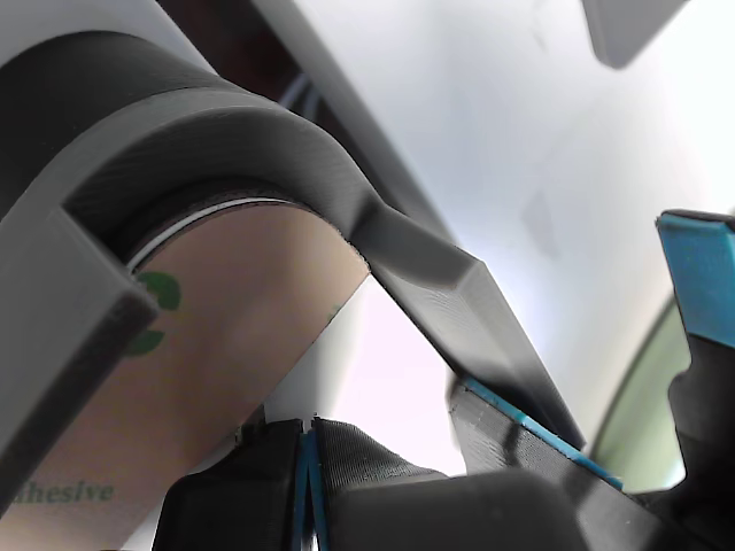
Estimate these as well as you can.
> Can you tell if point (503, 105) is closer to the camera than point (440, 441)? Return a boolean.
false
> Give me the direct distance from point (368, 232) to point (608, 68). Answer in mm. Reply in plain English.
Straight line: 261 millimetres.
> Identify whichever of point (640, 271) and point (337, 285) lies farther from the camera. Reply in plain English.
I think point (640, 271).
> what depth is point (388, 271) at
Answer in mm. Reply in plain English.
About 124 millimetres from the camera.
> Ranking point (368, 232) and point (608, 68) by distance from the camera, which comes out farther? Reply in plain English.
Point (608, 68), I'd say.
